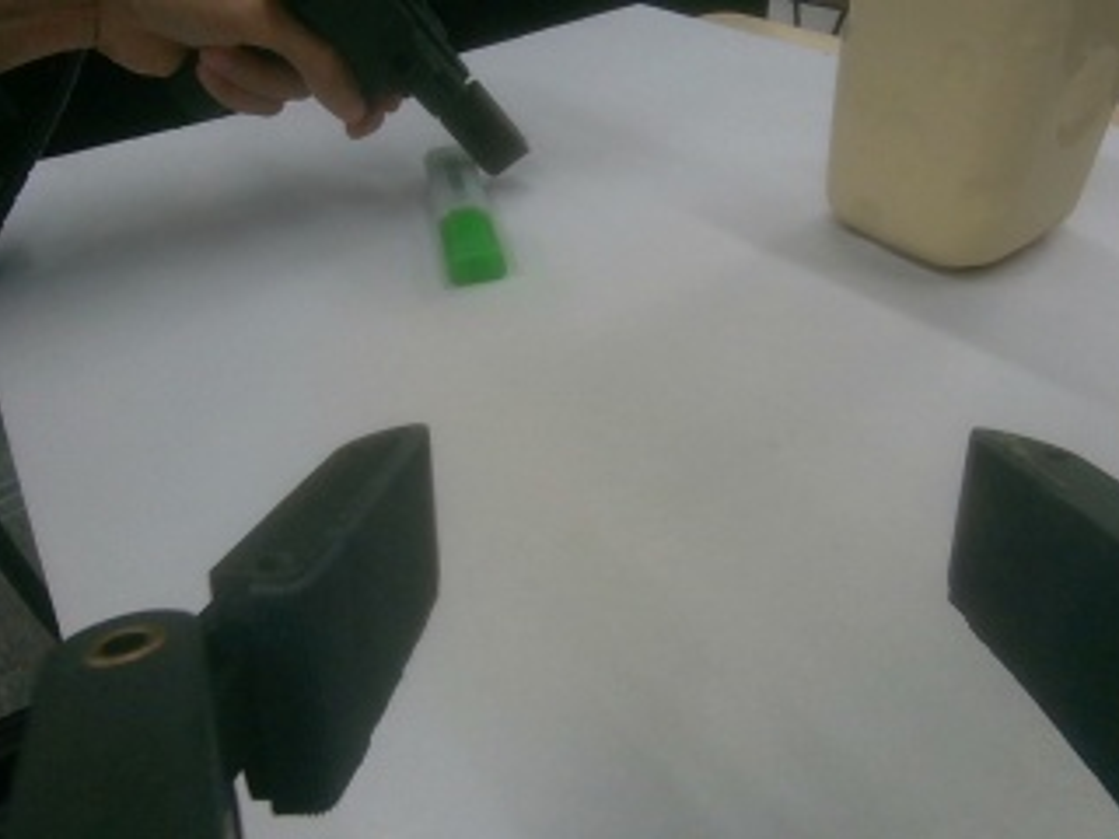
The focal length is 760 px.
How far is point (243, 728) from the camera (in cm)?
6.7
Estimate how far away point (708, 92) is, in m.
0.466
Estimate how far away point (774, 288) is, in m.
0.300
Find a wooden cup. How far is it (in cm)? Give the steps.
Position in the image: (977, 117)
Opposite edges: (830, 134), (1103, 134)
Size in pixels = 1103 - 830 = 273 px
Real size ≈ 9.7 cm
Depth = focal length * real size / size in pixels = 760 * 9.7 / 273 = 27.0 cm
